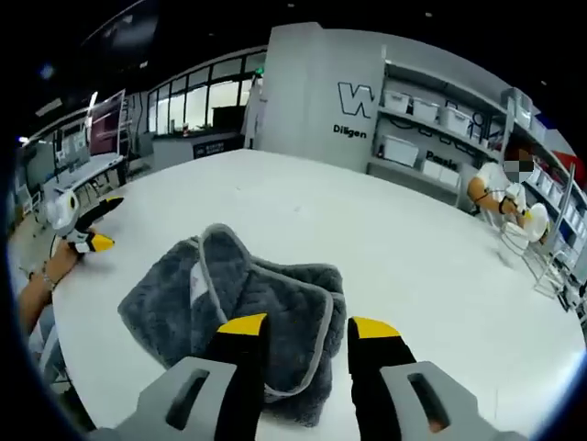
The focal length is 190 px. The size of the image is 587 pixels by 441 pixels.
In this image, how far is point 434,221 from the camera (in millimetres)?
564

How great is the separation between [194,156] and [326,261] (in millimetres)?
2354

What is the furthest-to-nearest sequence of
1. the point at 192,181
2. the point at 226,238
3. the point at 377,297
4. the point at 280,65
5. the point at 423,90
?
the point at 280,65 → the point at 423,90 → the point at 192,181 → the point at 377,297 → the point at 226,238

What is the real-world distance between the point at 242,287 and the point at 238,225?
0.678 ft

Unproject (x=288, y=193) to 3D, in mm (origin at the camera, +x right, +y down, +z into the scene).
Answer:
(-49, -108, 574)

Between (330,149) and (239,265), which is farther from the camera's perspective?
(330,149)

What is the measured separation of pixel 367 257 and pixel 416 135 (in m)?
2.438

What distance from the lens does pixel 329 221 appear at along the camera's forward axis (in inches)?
18.06

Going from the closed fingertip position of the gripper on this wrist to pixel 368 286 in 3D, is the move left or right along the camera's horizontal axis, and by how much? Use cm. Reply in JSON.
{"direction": "right", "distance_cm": 9.1}

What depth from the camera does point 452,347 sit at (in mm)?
188

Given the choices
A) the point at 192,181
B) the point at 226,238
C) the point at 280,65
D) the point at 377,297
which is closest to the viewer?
the point at 226,238

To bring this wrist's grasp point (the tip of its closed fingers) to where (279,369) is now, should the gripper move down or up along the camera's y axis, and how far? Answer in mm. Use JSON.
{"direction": "down", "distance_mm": 74}

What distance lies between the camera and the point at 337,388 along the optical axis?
0.509 feet

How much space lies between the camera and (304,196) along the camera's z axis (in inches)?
22.46

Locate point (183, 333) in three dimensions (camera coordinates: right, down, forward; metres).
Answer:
(-0.125, 0.108, 0.151)

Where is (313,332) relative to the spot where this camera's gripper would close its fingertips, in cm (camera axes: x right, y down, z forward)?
(-0.3, 4.5, 4.5)

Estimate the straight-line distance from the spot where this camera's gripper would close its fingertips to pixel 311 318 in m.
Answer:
0.068

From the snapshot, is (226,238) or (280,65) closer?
(226,238)

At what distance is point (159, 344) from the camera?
0.132m

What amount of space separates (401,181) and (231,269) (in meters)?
2.491

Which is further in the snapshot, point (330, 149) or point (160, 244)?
point (330, 149)

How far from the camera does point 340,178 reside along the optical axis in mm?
788

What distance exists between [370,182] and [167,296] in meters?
0.838

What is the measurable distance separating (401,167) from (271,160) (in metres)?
1.506

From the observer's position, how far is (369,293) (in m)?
0.281

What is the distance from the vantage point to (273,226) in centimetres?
40.8

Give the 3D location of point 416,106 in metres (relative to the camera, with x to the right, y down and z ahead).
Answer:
(1.163, -1.283, 1.472)
